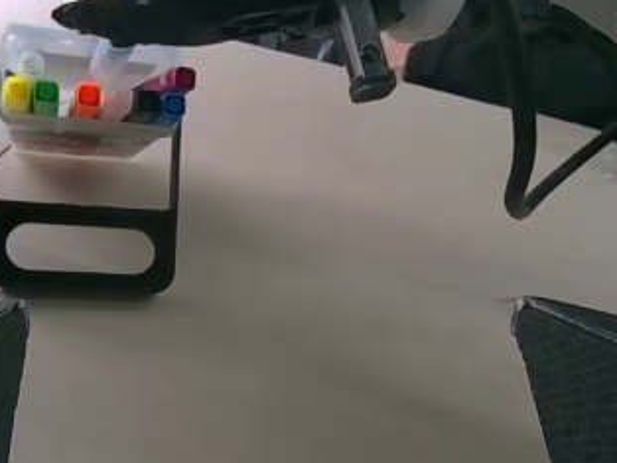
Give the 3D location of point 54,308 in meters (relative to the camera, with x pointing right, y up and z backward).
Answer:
(-0.102, -0.031, -0.304)

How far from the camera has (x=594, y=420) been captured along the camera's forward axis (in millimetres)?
85

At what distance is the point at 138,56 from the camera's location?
0.302 m

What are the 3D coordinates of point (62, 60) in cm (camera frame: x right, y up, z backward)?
(-9.3, 6.5, -29.1)

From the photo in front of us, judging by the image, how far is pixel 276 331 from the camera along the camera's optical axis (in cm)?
32.3

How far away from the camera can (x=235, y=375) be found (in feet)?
0.965

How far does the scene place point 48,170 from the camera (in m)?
0.390

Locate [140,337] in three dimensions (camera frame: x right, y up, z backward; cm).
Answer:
(-6.6, -4.2, -30.1)

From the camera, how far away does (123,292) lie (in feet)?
1.011

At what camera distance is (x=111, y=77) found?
28.9 centimetres

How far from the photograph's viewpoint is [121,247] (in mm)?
343

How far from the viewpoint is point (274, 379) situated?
29.7cm
